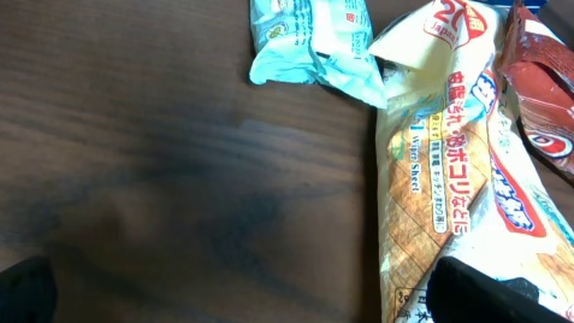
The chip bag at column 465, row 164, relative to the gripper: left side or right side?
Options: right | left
right
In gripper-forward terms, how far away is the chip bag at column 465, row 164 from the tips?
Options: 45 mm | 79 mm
79 mm
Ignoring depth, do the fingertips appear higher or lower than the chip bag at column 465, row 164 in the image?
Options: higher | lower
lower
